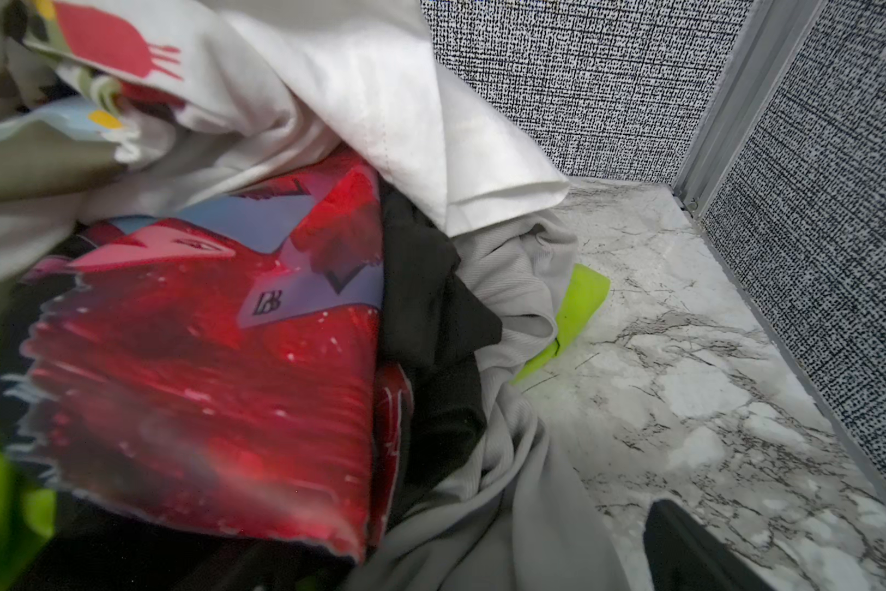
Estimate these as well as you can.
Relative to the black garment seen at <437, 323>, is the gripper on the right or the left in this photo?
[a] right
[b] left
a
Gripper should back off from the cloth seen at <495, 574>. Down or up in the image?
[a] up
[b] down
a
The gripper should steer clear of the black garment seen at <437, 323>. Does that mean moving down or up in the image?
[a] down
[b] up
a
